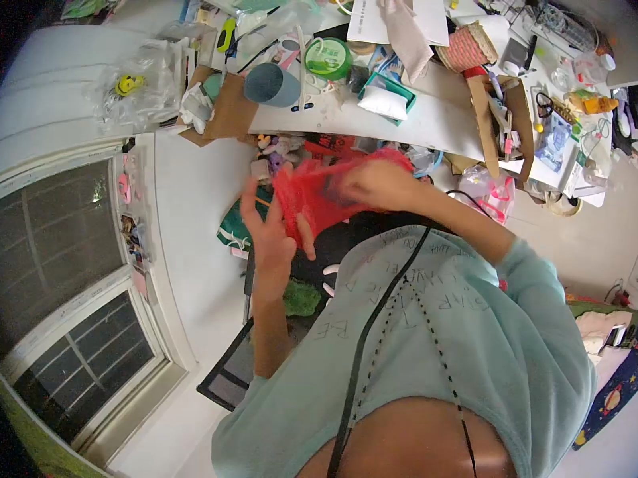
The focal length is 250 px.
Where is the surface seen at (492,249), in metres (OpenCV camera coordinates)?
(0.239, 0.014, 0.276)

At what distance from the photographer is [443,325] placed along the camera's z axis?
194mm

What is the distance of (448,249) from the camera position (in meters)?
0.38

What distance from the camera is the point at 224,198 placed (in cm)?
98.3

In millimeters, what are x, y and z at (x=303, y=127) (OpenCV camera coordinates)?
(-42, -267, 541)

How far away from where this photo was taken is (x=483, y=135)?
1.049 feet

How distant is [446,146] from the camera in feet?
1.49

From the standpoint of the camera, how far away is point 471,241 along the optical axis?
288 millimetres

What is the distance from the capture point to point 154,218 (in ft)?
2.36

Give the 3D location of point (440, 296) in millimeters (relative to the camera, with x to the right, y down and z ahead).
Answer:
(124, 60, 224)

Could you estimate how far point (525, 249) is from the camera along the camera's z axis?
0.24 m

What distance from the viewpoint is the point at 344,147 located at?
1000mm

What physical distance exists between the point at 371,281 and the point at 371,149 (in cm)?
75.5
